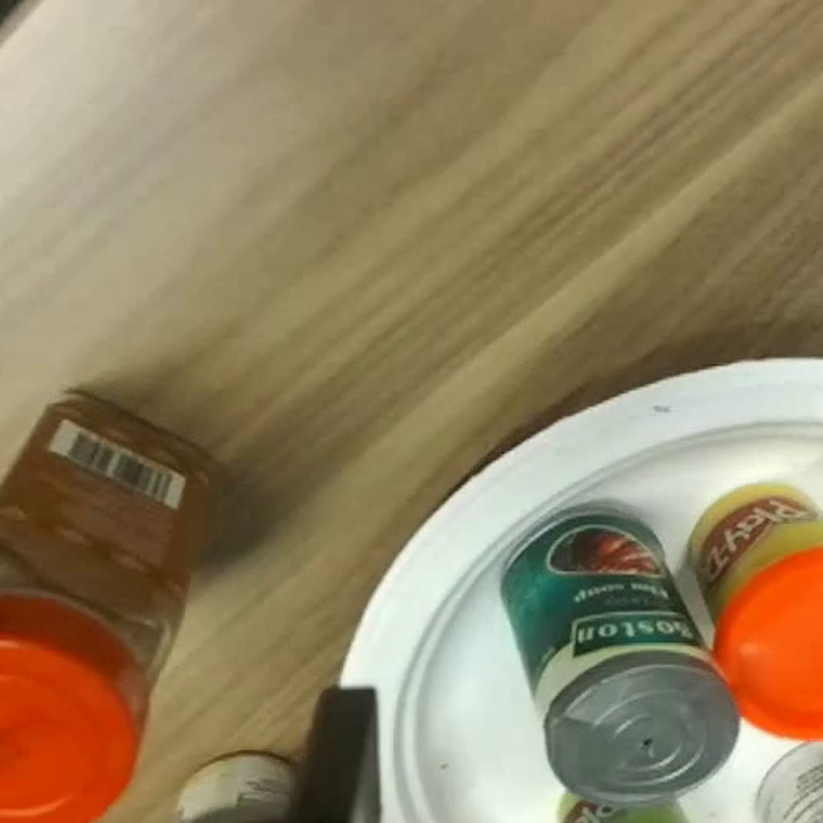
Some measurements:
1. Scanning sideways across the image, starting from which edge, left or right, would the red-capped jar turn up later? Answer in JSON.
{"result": "right"}
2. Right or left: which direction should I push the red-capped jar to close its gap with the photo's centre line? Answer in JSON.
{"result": "right"}
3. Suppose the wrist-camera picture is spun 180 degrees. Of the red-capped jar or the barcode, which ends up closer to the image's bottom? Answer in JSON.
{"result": "the barcode"}
